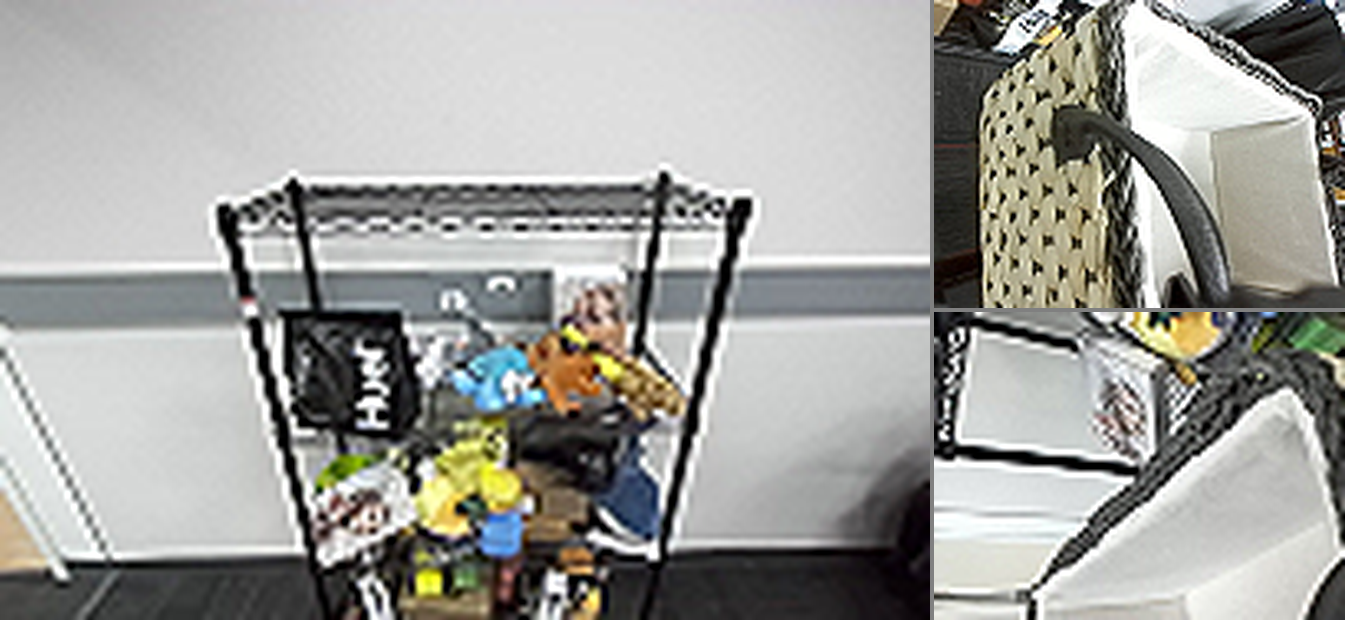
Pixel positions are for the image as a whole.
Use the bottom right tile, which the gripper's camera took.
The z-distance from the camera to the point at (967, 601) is 2.87m.
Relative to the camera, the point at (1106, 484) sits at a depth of 1.92m.
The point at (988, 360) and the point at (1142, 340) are 0.55m apart.
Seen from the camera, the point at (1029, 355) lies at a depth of 1.21m.
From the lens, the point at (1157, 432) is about 0.86m away.
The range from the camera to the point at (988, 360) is 1.20m.
